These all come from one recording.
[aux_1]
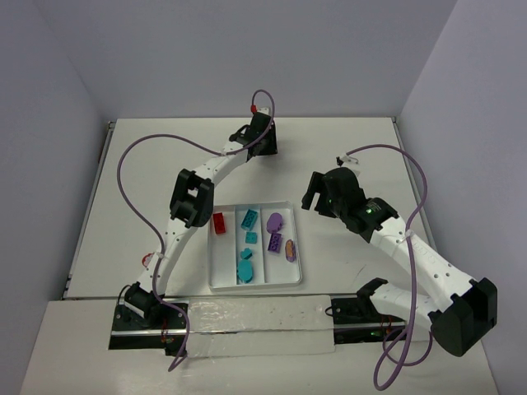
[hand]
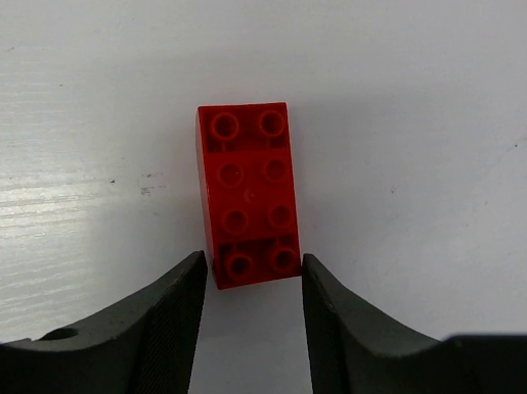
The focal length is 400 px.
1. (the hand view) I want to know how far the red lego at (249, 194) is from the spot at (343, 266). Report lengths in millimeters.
61 millimetres
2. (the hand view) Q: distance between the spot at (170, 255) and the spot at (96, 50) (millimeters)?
77 millimetres
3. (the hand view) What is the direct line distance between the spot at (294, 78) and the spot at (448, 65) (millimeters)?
74 millimetres
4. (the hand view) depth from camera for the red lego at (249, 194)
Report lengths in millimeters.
133 millimetres
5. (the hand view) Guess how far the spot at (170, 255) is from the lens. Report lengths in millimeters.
150 millimetres
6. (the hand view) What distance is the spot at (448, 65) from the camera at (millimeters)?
179 millimetres
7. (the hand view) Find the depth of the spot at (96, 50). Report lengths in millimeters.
141 millimetres
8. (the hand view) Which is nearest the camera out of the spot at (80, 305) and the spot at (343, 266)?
The spot at (80, 305)
